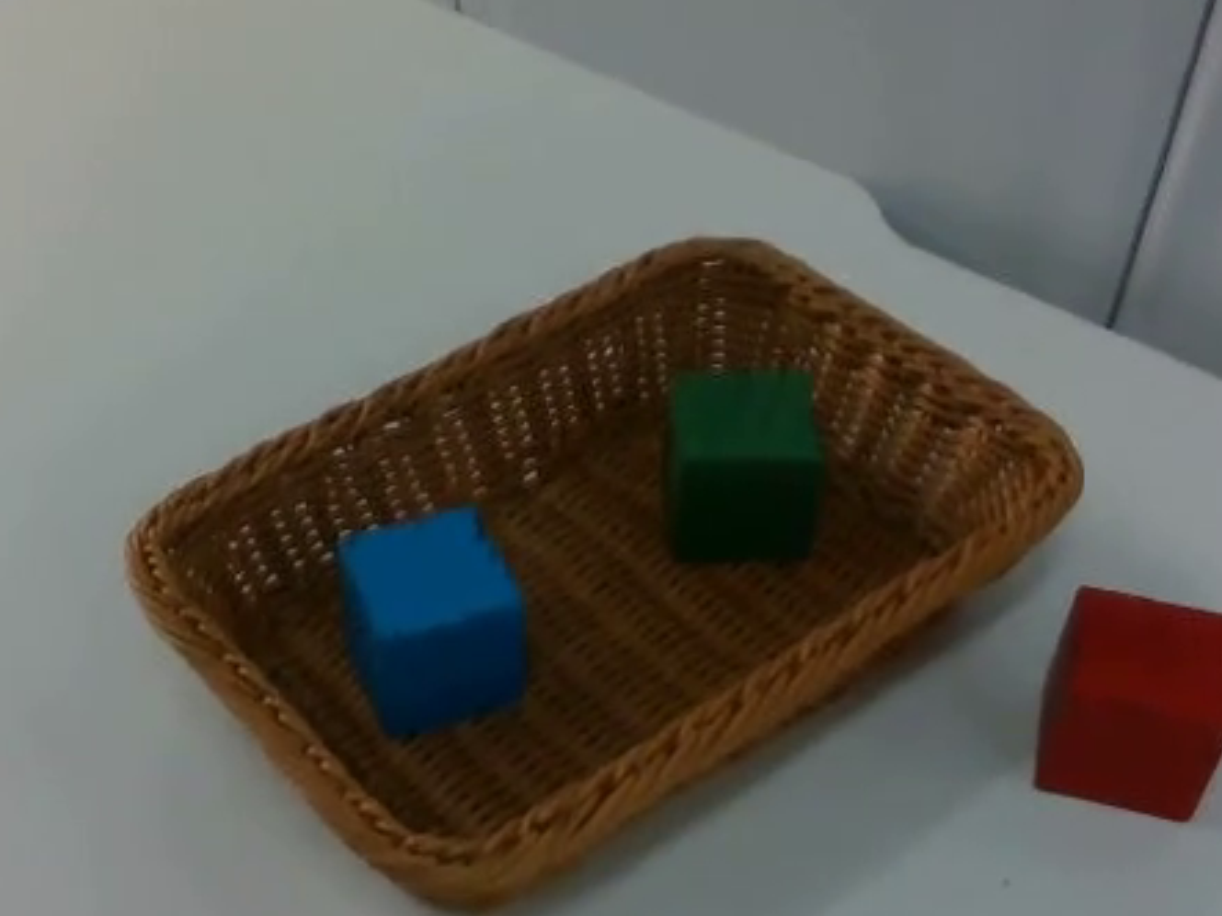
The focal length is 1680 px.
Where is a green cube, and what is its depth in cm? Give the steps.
Location: (743, 473)
Endpoints: (744, 373), (744, 561)
Size in pixels = 561 - 373 = 188 px
Actual size: about 6.8 cm
Depth = focal length * actual size / size in pixels = 1680 * 6.8 / 188 = 60.8 cm
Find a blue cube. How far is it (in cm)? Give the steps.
Location: (431, 597)
Endpoints: (410, 523), (459, 721)
Size in pixels = sqrt((459 - 410)^2 + (721 - 523)^2) = 204 px
Actual size: about 6.9 cm
Depth = focal length * actual size / size in pixels = 1680 * 6.9 / 204 = 56.8 cm
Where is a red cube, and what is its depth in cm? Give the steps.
Location: (1143, 680)
Endpoints: (1117, 804), (1164, 602)
Size in pixels = sqrt((1164 - 1117)^2 + (804 - 602)^2) = 207 px
Actual size: about 6.6 cm
Depth = focal length * actual size / size in pixels = 1680 * 6.6 / 207 = 53.6 cm
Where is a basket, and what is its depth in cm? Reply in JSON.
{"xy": [671, 666], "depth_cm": 58.5}
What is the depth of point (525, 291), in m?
0.761
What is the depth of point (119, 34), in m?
0.941
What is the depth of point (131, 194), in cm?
82.7
